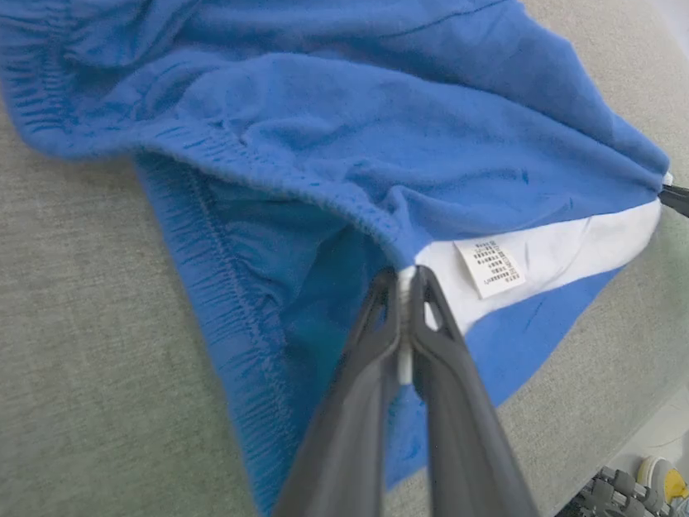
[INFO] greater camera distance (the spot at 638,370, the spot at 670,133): spot at 670,133
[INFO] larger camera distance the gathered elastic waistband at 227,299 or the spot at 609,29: spot at 609,29
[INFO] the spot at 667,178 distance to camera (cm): 25.7
